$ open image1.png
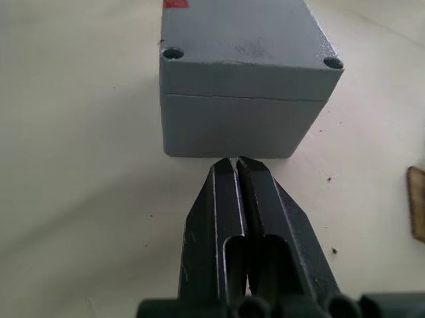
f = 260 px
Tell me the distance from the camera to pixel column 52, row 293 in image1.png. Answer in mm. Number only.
87
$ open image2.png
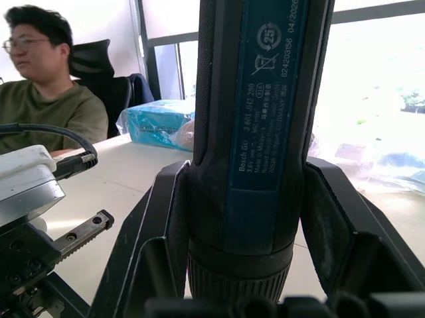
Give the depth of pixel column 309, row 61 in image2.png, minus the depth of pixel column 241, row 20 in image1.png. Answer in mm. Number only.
-45
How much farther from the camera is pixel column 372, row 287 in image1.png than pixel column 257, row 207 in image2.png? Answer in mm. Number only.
25
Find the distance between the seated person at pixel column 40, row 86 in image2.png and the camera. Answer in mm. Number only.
910
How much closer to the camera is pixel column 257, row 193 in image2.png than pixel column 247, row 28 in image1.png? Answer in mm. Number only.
32
